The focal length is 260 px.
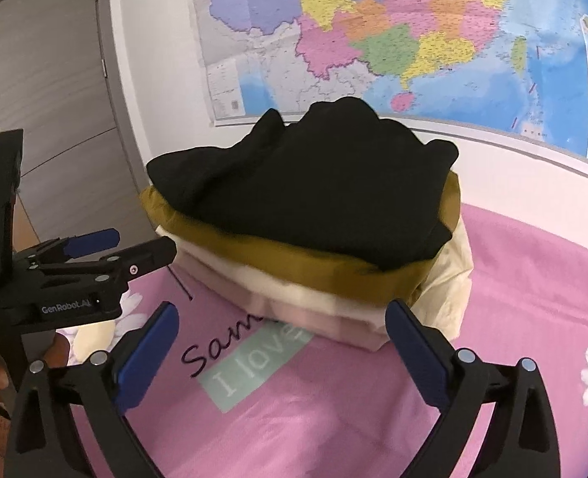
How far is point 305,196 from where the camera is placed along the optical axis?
8.46 inches

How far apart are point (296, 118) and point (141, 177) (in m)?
1.040

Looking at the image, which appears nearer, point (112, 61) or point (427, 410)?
point (427, 410)

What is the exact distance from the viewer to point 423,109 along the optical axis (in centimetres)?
27.5

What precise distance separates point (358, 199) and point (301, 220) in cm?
4.8

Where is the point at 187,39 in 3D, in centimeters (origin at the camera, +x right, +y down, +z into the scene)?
(-27.3, -52.6, 48.9)

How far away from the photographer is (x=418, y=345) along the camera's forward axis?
8.2cm

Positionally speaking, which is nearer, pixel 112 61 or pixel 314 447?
pixel 314 447

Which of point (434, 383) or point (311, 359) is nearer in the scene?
point (434, 383)

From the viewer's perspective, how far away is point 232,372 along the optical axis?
8.34 inches

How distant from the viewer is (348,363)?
8.08 inches

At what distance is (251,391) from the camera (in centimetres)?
19.5

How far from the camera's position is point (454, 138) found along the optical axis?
0.876 feet

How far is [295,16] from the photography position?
300mm

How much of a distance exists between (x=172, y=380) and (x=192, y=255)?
0.510 ft

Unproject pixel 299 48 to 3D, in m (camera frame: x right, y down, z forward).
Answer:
(0.013, -0.307, 0.336)

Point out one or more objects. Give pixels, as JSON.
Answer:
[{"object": "grey door", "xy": [49, 99]}]
